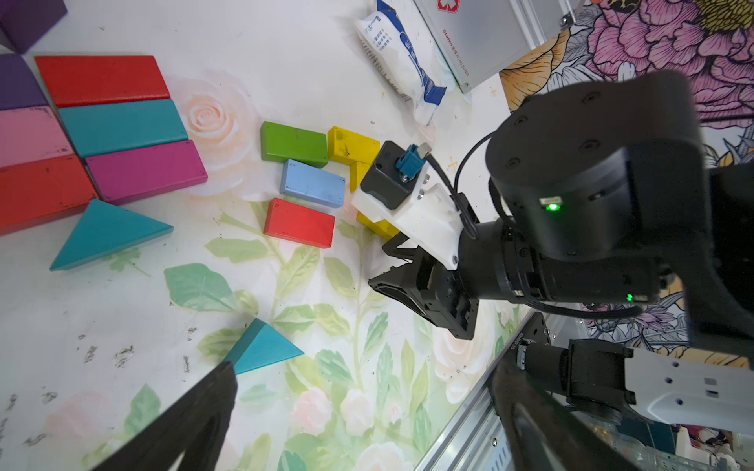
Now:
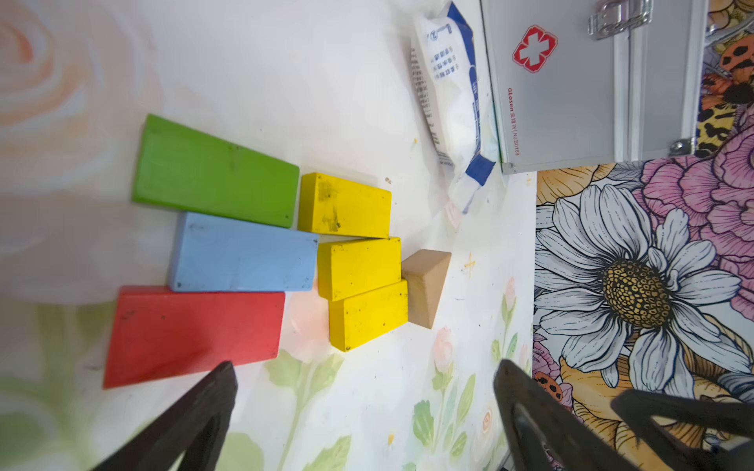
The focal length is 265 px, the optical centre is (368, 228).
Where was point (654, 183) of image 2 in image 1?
[600, 49]
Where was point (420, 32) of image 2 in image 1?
[361, 29]
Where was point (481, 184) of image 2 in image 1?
[437, 104]
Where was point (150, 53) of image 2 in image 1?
[249, 99]
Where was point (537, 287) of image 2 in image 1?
hidden
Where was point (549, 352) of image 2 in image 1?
hidden
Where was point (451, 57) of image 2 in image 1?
[384, 34]
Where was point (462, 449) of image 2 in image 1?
hidden
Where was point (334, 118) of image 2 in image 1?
[330, 98]
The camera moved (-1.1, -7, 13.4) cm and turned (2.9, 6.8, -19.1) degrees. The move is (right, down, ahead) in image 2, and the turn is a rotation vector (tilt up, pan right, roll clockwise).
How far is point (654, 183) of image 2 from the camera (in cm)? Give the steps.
In image 1: (600, 49)
Lens distortion: small, but non-square pixels can throw off triangulation
Depth ≈ 41.5 cm
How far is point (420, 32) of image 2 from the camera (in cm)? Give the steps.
In image 1: (361, 29)
Lens distortion: small, but non-square pixels can throw off triangulation
Depth ≈ 17.9 cm
